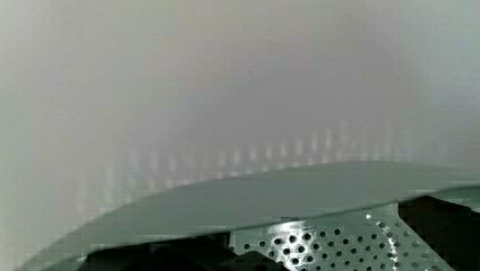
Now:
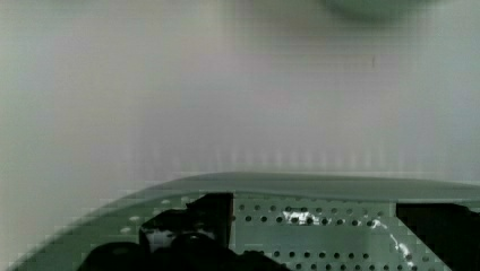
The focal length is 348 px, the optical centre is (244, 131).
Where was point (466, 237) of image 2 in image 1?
on the gripper
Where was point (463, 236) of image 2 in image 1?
on the gripper
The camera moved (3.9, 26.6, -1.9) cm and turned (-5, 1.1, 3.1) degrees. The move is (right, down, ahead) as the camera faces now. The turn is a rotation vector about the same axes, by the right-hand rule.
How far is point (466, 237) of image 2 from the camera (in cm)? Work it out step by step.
In image 1: it moves with the camera, so can't triangulate
Estimated depth ≈ 11.9 cm
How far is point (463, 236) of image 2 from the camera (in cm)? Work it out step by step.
In image 1: it moves with the camera, so can't triangulate
Estimated depth ≈ 12.1 cm
